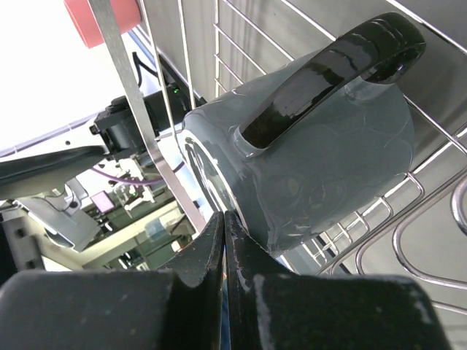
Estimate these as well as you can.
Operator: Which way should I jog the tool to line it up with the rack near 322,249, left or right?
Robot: Right.
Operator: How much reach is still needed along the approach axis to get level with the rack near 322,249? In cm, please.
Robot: 5.6 centimeters.
